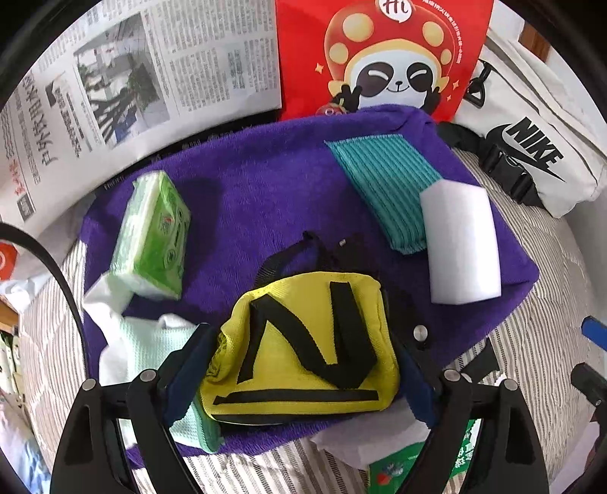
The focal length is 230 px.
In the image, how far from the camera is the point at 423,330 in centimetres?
13.1

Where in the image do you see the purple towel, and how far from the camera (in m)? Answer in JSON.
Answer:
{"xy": [265, 197], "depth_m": 0.177}

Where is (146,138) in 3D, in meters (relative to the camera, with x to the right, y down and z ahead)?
(-0.125, -0.102, 0.139)

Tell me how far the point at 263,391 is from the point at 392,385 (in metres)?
0.06

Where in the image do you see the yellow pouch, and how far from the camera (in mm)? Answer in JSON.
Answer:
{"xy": [304, 349], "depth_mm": 99}

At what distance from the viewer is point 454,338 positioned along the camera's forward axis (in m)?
0.12

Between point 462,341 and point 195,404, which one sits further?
point 462,341

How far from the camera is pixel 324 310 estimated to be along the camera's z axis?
0.11 m

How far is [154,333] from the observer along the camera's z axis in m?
0.11

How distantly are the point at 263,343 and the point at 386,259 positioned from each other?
102 millimetres

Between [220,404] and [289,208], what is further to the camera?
[289,208]

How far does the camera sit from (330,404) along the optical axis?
0.08m

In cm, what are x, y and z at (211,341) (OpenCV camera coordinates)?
(-4.1, 3.6, 9.8)

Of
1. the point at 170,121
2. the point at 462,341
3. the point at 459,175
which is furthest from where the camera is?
the point at 459,175

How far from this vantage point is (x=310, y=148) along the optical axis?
0.616 ft

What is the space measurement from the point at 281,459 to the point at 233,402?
73mm

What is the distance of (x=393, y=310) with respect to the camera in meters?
0.14

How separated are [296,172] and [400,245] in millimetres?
104

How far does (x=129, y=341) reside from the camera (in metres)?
0.10
